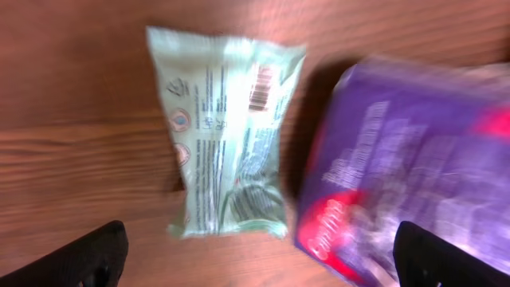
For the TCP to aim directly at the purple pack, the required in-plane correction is 2.7 inches to the right and 0.7 inches up.
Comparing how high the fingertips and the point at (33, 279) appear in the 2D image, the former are higher.
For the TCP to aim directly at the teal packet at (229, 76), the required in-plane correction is 0.5 inches to the left and 1.7 inches up.
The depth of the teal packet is 5.5 inches.
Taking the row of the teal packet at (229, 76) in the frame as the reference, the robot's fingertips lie below it.
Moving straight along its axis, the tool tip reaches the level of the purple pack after 1.1 inches.
